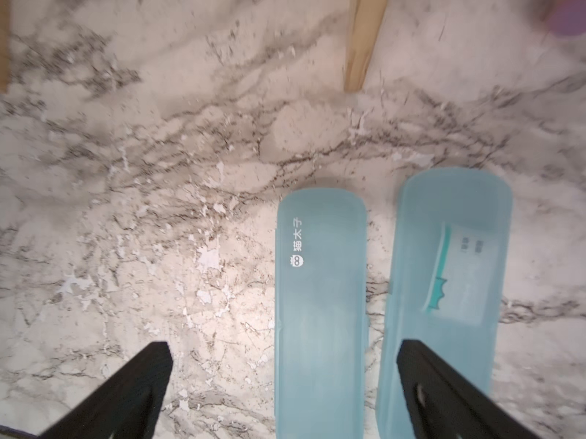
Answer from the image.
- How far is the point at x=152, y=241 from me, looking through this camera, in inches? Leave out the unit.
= 9.5
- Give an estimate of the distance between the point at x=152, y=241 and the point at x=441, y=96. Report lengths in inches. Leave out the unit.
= 11.3
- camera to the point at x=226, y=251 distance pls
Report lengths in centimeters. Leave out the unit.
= 23.2
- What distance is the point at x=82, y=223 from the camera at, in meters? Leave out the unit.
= 0.250
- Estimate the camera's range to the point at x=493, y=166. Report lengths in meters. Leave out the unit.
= 0.205
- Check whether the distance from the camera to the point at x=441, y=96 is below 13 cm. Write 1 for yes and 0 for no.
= 0
